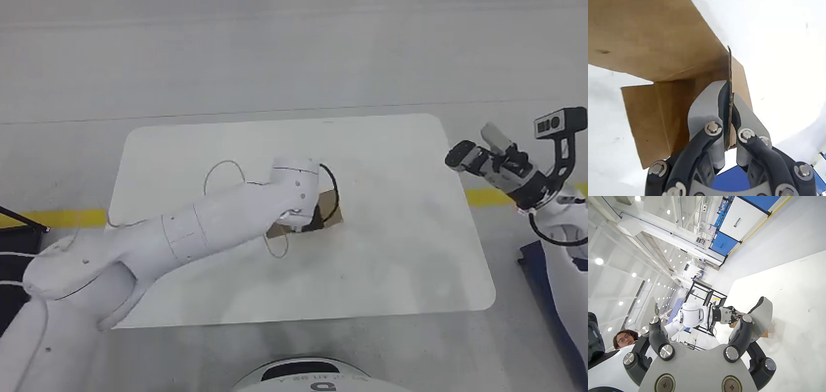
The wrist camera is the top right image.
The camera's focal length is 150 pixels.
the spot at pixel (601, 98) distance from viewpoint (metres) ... 0.21
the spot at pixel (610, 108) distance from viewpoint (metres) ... 0.22
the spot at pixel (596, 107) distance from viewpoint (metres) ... 0.21
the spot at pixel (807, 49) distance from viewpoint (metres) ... 0.25
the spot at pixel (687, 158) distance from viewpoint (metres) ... 0.08
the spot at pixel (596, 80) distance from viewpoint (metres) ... 0.19
